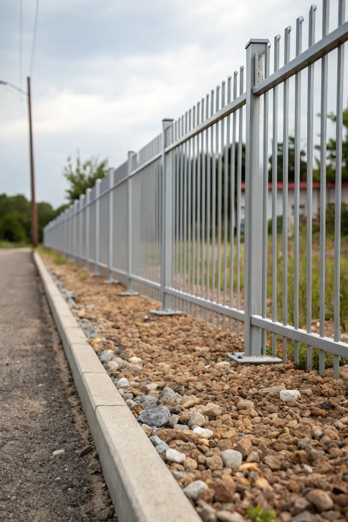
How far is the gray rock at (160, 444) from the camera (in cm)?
234.4
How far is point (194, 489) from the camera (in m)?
1.893
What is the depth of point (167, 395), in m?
3.057
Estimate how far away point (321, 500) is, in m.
1.738
